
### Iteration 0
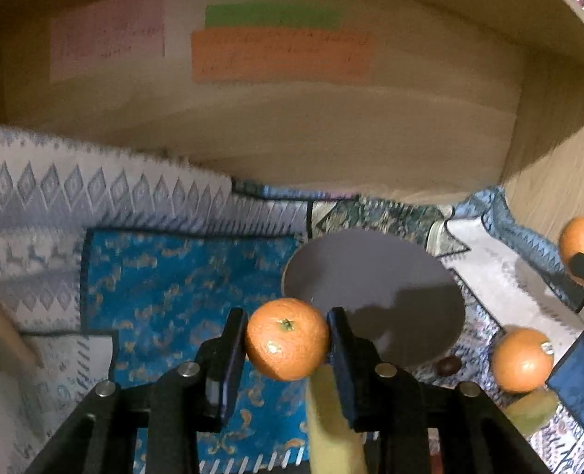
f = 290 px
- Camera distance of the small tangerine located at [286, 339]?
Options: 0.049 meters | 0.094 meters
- 0.094 meters
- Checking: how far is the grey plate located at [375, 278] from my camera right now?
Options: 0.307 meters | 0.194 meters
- 0.307 meters
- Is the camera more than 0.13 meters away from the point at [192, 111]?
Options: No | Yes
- Yes

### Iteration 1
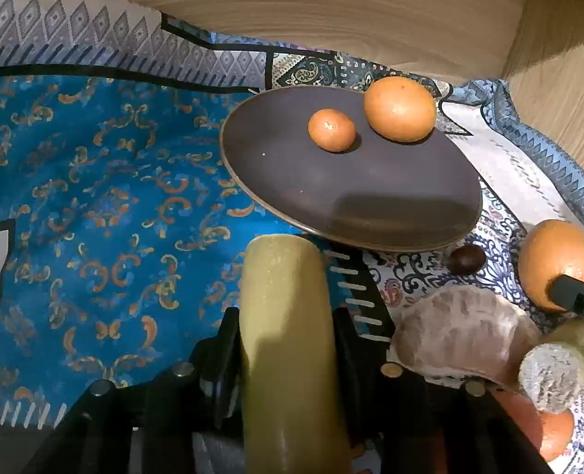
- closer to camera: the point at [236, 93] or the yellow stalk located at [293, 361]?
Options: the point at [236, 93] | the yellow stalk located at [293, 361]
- the yellow stalk located at [293, 361]
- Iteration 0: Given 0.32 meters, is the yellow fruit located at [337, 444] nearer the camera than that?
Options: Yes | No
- Yes

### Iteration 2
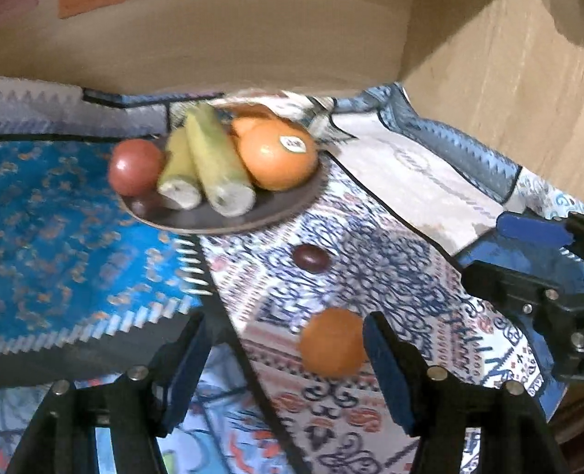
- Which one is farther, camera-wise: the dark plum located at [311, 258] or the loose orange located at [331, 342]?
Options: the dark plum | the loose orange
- the dark plum
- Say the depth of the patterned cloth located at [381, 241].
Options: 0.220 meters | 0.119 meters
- 0.220 meters
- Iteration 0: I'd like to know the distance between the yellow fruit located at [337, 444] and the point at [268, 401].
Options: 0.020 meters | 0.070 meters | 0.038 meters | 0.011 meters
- 0.070 meters
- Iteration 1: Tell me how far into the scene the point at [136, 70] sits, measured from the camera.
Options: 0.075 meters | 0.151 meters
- 0.151 meters

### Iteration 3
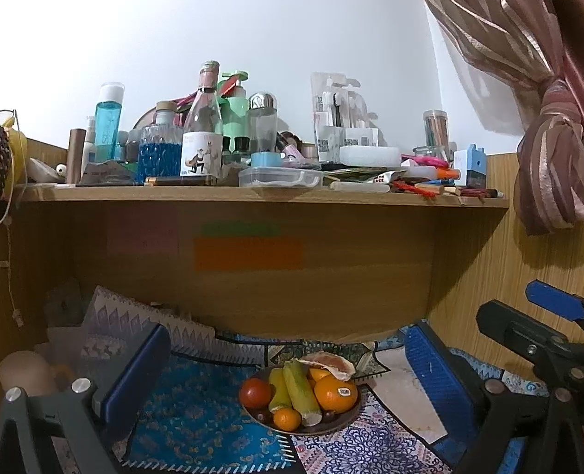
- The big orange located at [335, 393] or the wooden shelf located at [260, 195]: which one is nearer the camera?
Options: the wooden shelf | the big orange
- the wooden shelf
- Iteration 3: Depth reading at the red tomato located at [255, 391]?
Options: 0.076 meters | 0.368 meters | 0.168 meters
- 0.368 meters
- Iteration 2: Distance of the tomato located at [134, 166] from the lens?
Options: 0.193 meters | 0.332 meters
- 0.193 meters
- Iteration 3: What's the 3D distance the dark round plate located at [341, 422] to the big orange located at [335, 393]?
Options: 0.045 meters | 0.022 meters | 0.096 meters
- 0.045 meters
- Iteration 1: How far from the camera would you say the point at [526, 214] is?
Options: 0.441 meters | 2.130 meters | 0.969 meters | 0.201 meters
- 0.201 meters
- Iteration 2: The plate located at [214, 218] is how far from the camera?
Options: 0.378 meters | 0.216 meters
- 0.216 meters
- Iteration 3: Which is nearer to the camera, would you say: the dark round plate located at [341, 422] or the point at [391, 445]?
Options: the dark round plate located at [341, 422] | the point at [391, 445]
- the point at [391, 445]
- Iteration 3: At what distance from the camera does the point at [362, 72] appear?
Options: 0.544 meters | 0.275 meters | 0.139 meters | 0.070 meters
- 0.544 meters
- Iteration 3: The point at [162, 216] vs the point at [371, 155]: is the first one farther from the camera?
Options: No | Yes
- Yes
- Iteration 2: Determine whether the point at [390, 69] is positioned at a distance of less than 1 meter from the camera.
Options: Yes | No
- Yes
